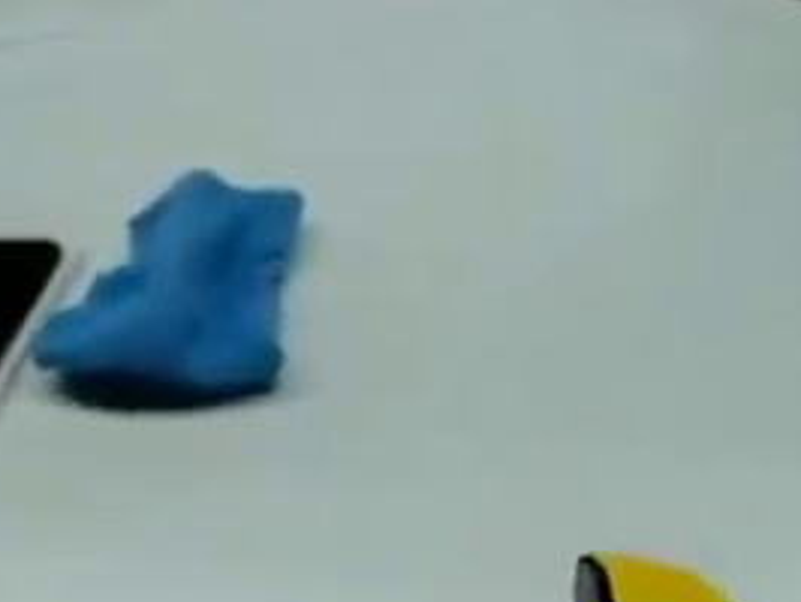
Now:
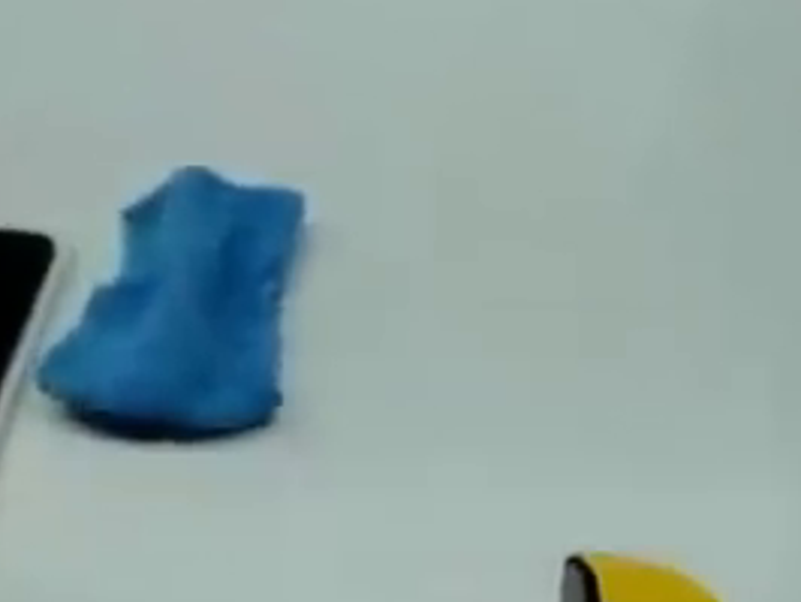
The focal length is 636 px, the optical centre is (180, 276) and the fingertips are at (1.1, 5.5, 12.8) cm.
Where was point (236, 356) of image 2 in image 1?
[235, 320]
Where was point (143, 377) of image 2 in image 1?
[138, 336]
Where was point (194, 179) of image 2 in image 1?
[197, 181]
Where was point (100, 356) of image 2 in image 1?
[97, 324]
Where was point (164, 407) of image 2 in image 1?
[158, 363]
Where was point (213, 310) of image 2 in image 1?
[211, 280]
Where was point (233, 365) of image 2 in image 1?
[232, 326]
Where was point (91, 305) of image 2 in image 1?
[93, 289]
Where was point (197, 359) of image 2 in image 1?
[193, 319]
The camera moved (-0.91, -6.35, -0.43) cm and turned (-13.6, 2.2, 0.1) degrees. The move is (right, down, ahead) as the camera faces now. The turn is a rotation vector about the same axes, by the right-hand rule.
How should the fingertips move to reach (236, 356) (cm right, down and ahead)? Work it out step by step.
In image 1: (235, 320)
Lens distortion: small
Corrected for the turn = (235, 320) rotated by (13.6, -2.2, -0.1) degrees = (211, 168)
Shift in y = 168 - 356 = -188 px
Pixels from centre = 168 - 276 = -108 px
Depth = (focal length · move down - pixels from centre · move ahead) / shift = (636 · (-6.35) - (-108) · (-0.43)) / (-188) = (-4038.6 - 46.44) / (-188) = -4085.04 / (-188) = 21.7 cm
Right of the camera = (x - centre x) · depth / focal length = (236 - 180) · 21.7 / 636 = 1.9 cm
Down from the camera = (y - centre y) · depth / focal length = (356 - 276) · 21.7 / 636 = 2.7 cm
Offset = (right, down, depth) - fingertips = (1.9, 2.7, 21.7) - (1.1, 5.5, 12.8) = (0.8, -2.8, 8.9) cm
Would the fingertips close on that exact spot? no
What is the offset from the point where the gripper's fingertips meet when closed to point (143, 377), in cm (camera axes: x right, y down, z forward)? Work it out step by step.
In image 1: (138, 336)
Lens distortion: small
Corrected for the turn = (138, 336) rotated by (13.6, -2.2, -0.1) degrees = (113, 184)
Shift in y = 184 - 377 = -193 px
Pixels from centre = 184 - 276 = -92 px
Depth = (focal length · move down - pixels from centre · move ahead) / shift = (636 · (-6.35) - (-92) · (-0.43)) / (-193) = (-4038.6 - 39.56) / (-193) = -4078.16 / (-193) = 21.1 cm
Right of the camera = (x - centre x) · depth / focal length = (143 - 180) · 21.1 / 636 = -1.2 cm
Down from the camera = (y - centre y) · depth / focal length = (377 - 276) · 21.1 / 636 = 3.4 cm
Offset = (right, down, depth) - fingertips = (-1.2, 3.4, 21.1) - (1.1, 5.5, 12.8) = (-2.3, -2.1, 8.3) cm
Would the fingertips close on that exact spot? no
